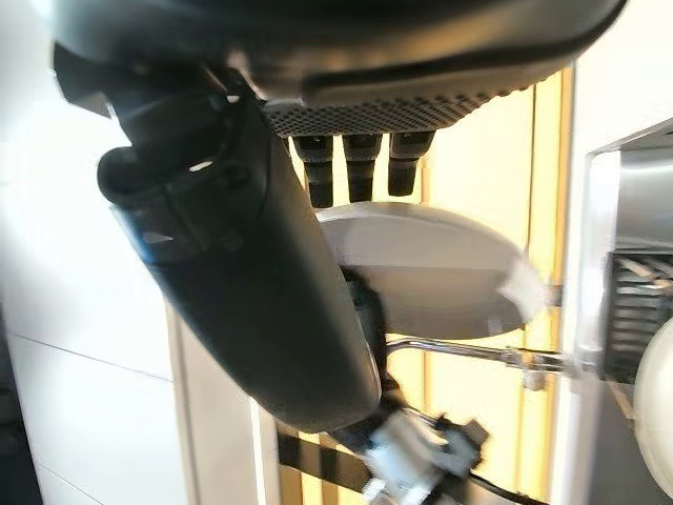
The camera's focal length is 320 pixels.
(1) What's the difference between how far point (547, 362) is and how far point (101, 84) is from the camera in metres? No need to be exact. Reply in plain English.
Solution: From the camera, point (547, 362) is more distant than point (101, 84) by 0.54 m.
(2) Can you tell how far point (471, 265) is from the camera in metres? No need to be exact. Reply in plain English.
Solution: From the viewpoint of this photo, point (471, 265) is 0.16 m away.
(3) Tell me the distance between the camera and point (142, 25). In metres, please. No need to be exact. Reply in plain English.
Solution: The distance from the camera to point (142, 25) comes out to 0.04 m.
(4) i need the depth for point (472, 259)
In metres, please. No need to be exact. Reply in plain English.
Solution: From the viewpoint of this photo, point (472, 259) is 0.16 m away.
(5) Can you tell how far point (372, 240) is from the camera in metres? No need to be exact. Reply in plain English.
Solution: The estimated depth of point (372, 240) from the camera is 0.16 m.
